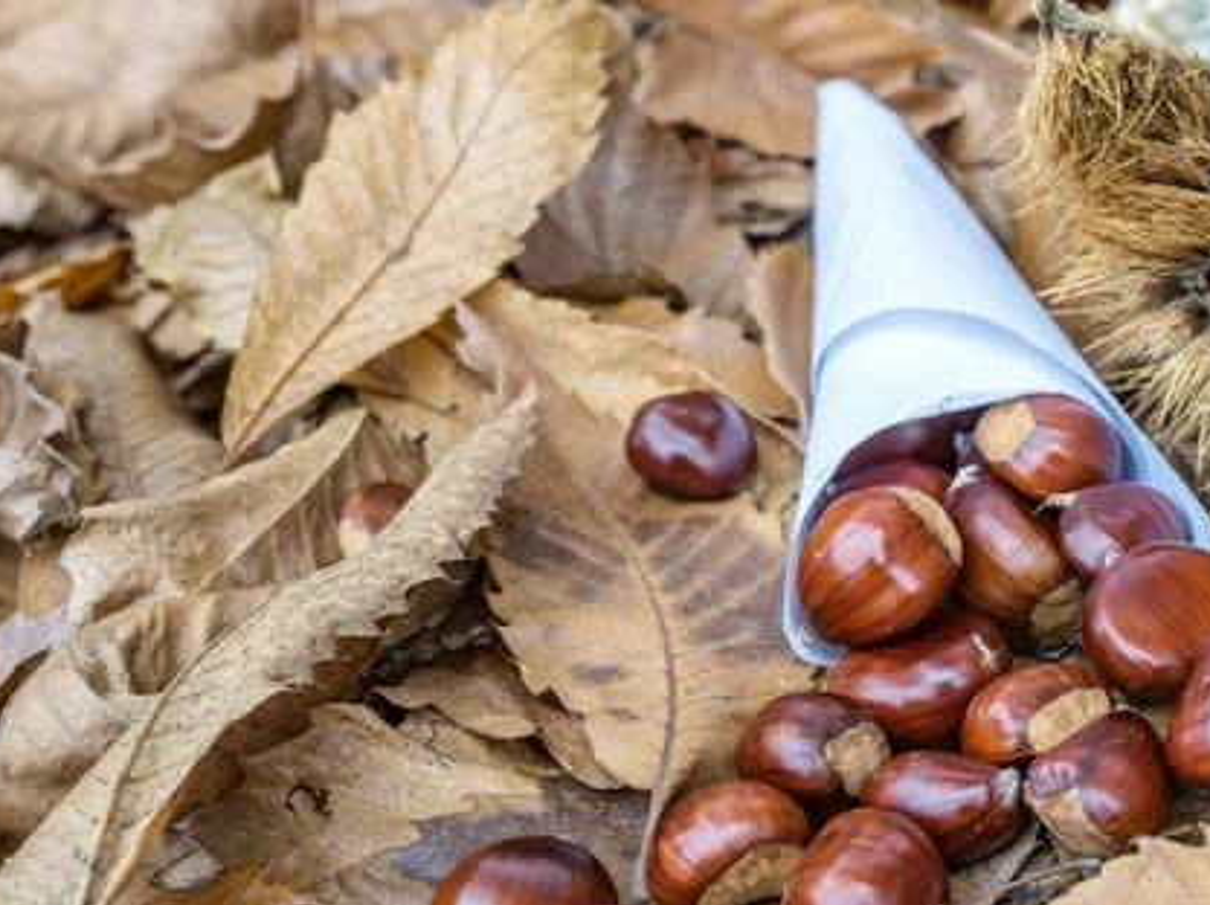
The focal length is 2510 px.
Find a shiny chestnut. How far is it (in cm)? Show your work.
Pixel: (924, 677)
Edge pixels: (837, 694), (1008, 642)
Apparent size = sqrt((1008 - 837)**2 + (694 - 642)**2) = 179 px
True size ~ 3.0 cm
Depth = focal length * true size / apparent size = 2510 * 3.0 / 179 = 42.1 cm
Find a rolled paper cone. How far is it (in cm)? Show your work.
Pixel: (921, 320)
Edge pixels: (828, 82), (1205, 546)
Apparent size = sqrt((1205 - 828)**2 + (546 - 82)**2) = 598 px
True size ~ 11.1 cm
Depth = focal length * true size / apparent size = 2510 * 11.1 / 598 = 46.6 cm
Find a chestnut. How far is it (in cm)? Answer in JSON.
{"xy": [509, 903], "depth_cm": 38.8}
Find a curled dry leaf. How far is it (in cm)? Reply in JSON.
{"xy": [253, 688], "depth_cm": 39.5}
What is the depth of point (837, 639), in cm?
43.3
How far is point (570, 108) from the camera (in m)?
0.527
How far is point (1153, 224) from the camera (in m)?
0.455
